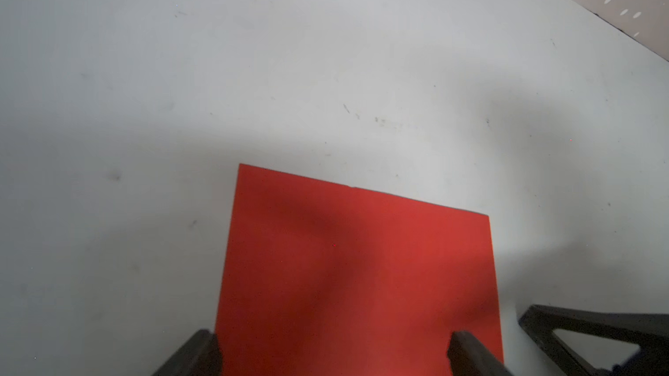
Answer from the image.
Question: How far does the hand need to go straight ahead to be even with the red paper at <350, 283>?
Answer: 2.7 centimeters

